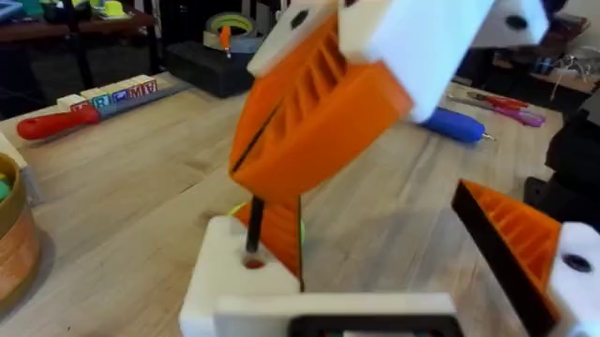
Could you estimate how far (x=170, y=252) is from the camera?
13.67 inches

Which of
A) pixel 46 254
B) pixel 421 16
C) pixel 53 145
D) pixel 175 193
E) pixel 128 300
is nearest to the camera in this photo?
pixel 421 16

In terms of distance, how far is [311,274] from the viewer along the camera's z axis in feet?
1.134

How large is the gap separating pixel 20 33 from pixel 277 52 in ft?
4.679

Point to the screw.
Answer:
(254,229)

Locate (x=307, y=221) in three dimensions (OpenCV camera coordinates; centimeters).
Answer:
(1.2, 5.9, 40.7)

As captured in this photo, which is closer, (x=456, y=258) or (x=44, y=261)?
(x=44, y=261)

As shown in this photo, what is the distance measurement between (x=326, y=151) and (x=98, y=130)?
504 mm

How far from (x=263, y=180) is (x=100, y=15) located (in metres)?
1.596

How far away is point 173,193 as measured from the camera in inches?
16.56

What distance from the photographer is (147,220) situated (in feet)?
1.245

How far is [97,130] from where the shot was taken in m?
0.514

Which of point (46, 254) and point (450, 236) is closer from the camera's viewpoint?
point (46, 254)

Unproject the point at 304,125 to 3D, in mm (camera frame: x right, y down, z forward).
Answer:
(2, -16, 120)

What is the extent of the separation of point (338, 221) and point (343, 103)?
315 mm

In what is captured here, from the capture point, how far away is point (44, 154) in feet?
1.481

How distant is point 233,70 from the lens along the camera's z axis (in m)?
0.637

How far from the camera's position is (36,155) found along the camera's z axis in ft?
1.468
